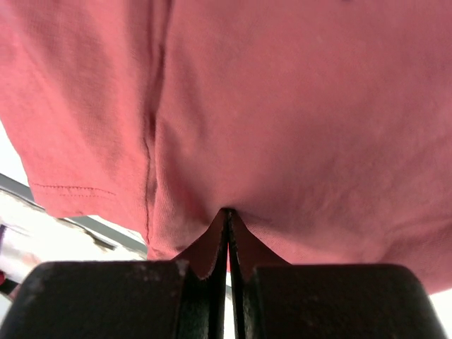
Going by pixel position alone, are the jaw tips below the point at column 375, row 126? yes
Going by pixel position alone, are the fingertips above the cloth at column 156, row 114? no
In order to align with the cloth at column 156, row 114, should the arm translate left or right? left
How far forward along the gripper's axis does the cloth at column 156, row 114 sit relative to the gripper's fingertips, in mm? ~8mm
